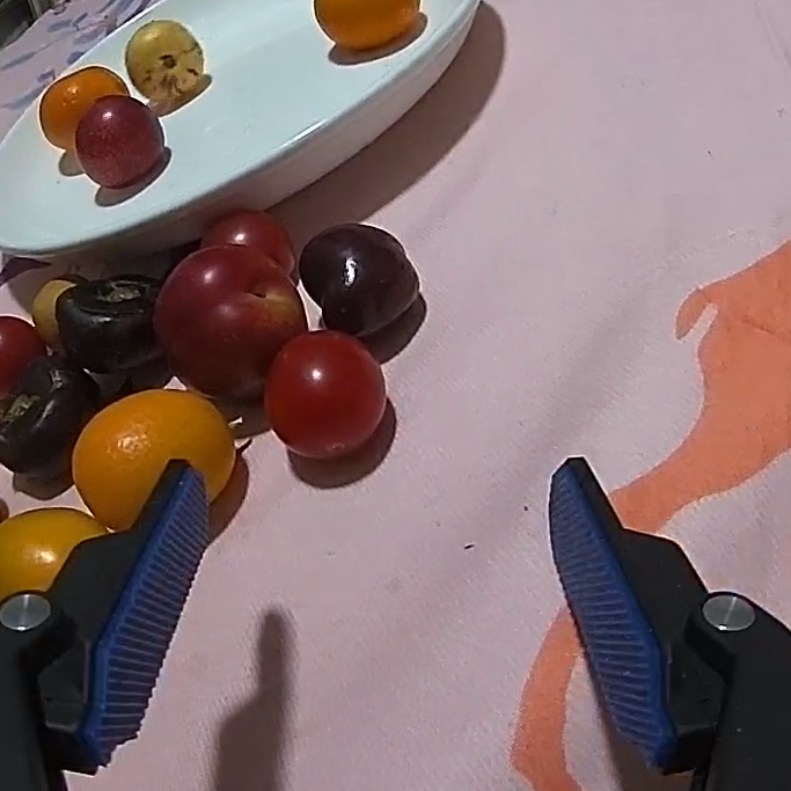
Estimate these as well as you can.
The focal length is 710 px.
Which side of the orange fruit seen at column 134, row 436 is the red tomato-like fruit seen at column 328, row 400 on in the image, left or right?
Right.
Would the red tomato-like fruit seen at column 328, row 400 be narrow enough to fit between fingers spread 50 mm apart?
Yes.
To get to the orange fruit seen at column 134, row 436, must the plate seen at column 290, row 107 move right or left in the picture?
Left.
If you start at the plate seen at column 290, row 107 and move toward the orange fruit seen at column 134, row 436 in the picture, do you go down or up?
Down.
